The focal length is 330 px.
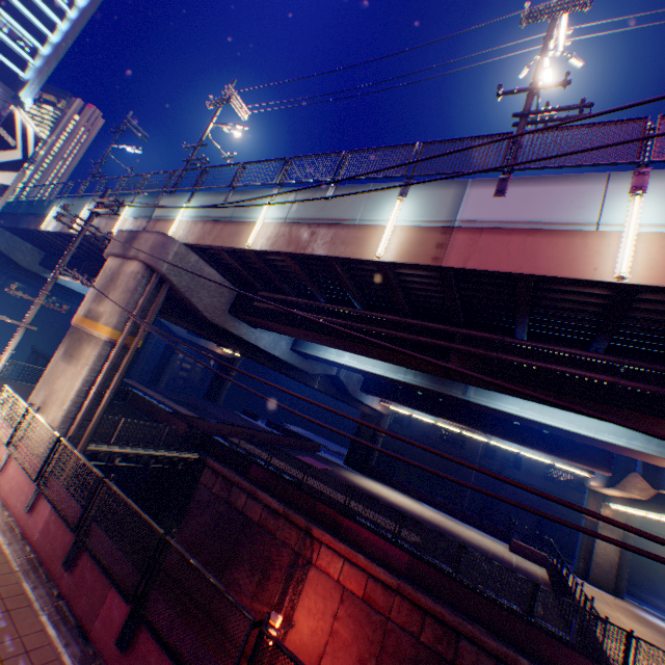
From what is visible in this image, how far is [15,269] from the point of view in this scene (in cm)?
2984

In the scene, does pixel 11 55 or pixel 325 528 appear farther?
pixel 11 55

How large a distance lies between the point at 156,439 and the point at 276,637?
689 inches

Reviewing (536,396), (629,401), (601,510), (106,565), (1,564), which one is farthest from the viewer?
(601,510)

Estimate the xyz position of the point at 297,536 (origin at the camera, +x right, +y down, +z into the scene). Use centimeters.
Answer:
(-162, 953, 1552)

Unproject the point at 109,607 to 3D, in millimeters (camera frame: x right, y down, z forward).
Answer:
(-3993, 4924, 5957)

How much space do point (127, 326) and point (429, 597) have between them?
1526 centimetres

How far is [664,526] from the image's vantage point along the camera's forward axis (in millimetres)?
32719

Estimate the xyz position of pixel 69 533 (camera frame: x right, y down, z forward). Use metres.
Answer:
(-5.65, 4.32, 7.14)

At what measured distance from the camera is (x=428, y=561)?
42.9 ft

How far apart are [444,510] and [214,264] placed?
3133 centimetres

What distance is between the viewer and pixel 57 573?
6.86m

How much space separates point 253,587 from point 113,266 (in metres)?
15.8

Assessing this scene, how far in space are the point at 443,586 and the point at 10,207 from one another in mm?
40845

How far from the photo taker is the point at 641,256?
6.19 meters

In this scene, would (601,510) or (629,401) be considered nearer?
(629,401)

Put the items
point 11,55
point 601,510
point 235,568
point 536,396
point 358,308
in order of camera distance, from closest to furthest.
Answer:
point 536,396 → point 358,308 → point 235,568 → point 601,510 → point 11,55

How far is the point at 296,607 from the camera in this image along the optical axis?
47.4 ft

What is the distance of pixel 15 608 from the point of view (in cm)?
595

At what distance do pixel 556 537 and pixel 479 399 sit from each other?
37.0m

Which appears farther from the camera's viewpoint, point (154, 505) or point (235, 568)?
point (154, 505)

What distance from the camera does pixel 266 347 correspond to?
18750 millimetres

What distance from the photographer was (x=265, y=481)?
57.6 feet
